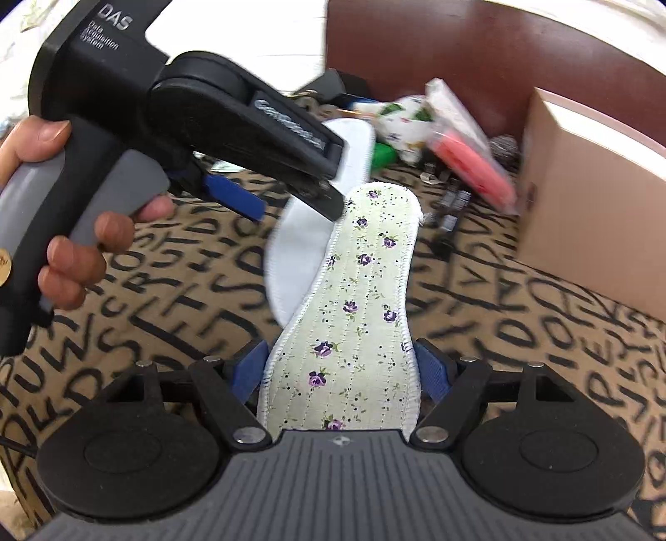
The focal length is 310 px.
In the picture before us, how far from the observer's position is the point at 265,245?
233 mm

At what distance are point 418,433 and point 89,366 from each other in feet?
0.638

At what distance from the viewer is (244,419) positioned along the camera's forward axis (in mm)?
62

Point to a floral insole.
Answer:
(354, 316)

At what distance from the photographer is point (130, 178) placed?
0.101 m

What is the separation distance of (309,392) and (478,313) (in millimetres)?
126

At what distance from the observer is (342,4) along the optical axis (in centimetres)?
36.3

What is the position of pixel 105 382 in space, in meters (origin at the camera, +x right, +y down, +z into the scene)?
(-0.139, 0.065, 0.135)

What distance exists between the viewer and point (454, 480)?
1.73 inches

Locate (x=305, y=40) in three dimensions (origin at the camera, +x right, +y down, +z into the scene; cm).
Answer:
(-6.5, -41.0, 43.7)

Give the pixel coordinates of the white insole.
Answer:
(300, 250)

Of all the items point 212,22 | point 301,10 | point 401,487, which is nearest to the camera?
point 401,487

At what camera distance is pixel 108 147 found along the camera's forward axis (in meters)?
0.084

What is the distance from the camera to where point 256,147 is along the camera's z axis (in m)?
0.109

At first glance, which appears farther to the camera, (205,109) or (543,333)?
(543,333)

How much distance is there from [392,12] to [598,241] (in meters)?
0.421

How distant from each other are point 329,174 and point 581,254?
0.703 feet

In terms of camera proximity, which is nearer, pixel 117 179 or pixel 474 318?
pixel 117 179

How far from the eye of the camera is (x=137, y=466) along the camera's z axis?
0.041 metres
